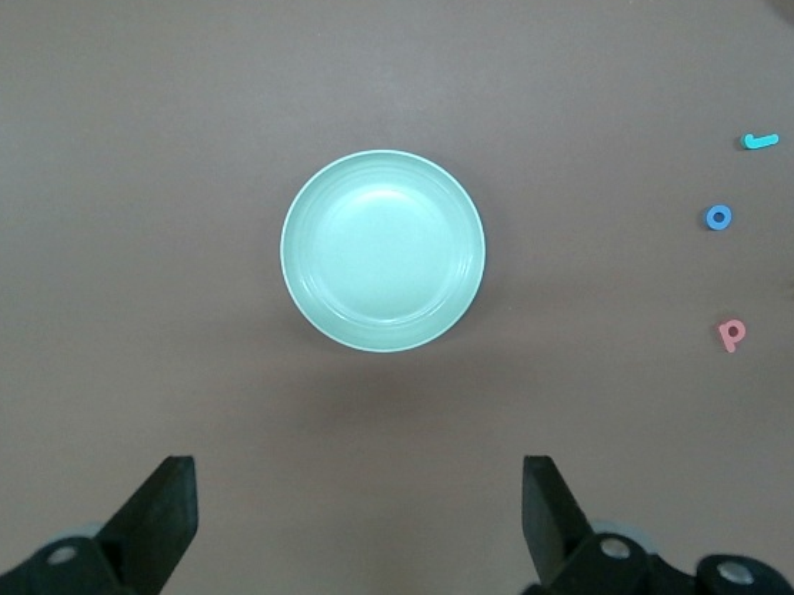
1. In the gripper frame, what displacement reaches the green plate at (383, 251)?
Left by 3 millimetres; up by 35 millimetres; forward by 393 millimetres
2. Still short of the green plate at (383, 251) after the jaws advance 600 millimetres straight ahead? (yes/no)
No
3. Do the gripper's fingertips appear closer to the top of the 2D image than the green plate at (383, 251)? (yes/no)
No
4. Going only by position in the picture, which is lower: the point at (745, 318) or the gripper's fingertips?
The gripper's fingertips
